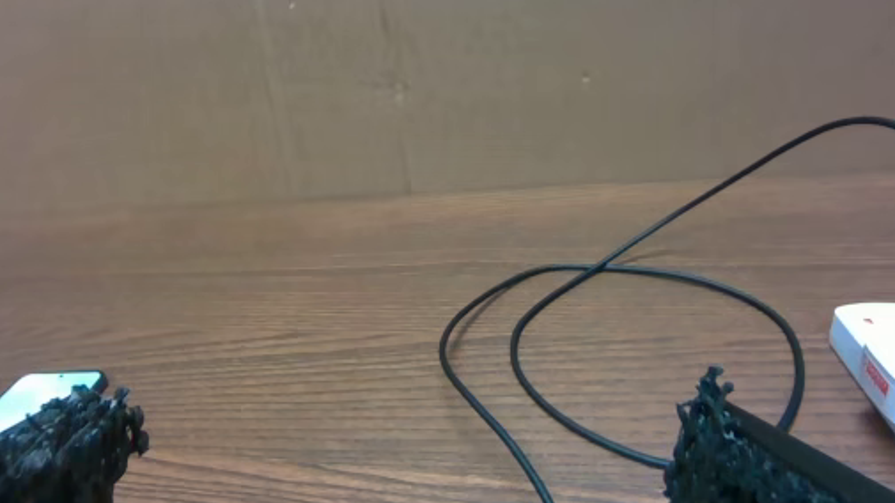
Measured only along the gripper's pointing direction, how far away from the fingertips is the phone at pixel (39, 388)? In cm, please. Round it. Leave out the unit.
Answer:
26
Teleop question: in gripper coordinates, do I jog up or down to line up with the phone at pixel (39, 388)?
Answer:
down
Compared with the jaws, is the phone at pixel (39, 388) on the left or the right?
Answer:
left
